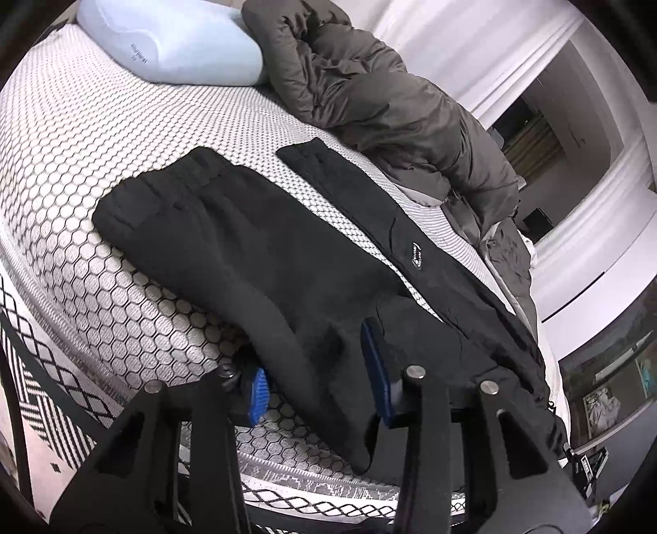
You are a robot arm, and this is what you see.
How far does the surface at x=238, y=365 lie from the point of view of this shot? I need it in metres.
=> approx. 0.083 metres
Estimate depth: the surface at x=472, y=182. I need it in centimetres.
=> approx. 78.3 centimetres
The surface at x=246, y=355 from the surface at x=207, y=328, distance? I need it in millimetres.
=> approx. 47 millimetres
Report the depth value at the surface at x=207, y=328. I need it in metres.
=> approx. 0.124 metres
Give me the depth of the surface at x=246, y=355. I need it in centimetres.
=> approx. 9.1 centimetres
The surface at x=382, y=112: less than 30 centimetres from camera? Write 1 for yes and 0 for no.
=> 0
